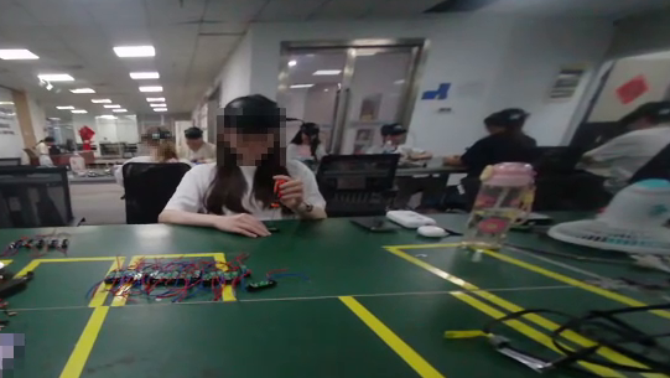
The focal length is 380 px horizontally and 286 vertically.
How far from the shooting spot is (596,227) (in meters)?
1.078

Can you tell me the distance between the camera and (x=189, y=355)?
36.7 cm

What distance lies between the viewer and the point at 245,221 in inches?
38.72

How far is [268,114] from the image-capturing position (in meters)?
1.228

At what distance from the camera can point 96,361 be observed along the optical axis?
32.1cm

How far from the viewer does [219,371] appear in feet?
1.142

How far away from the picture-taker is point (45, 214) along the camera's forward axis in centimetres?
323.5
